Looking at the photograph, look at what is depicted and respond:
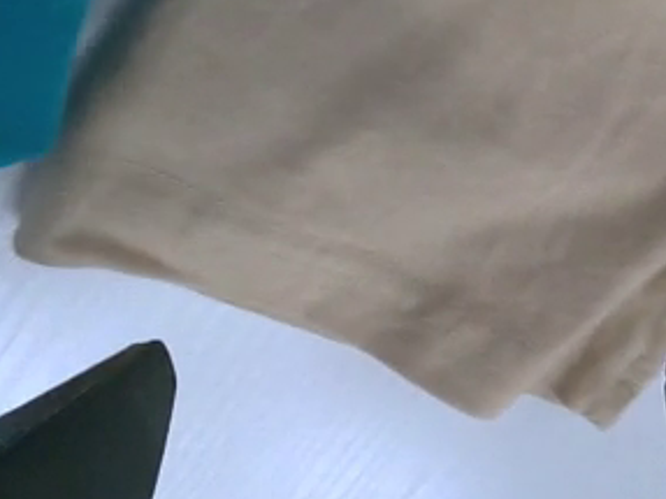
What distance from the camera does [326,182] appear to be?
7.68 inches

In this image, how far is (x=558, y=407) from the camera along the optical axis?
0.852 ft

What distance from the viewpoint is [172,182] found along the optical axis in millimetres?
184

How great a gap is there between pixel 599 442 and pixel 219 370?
129mm

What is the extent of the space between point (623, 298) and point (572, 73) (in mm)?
71

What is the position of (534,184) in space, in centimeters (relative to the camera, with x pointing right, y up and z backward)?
(4.6, 1.5, -20.9)

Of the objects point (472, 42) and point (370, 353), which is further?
point (370, 353)

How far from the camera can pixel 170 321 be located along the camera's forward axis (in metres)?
0.205

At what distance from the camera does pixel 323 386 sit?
229 mm

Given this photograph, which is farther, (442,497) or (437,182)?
(442,497)

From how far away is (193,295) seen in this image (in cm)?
20.3

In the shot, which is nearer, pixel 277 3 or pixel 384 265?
pixel 277 3

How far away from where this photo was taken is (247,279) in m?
0.204

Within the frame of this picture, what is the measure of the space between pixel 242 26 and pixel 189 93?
0.016m

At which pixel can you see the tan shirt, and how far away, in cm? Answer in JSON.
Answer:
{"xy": [606, 33], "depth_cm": 19.3}

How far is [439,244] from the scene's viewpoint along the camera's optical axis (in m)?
0.213

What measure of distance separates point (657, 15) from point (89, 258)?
131 mm

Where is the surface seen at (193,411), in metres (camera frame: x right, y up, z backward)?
(-0.034, -0.039, -0.221)
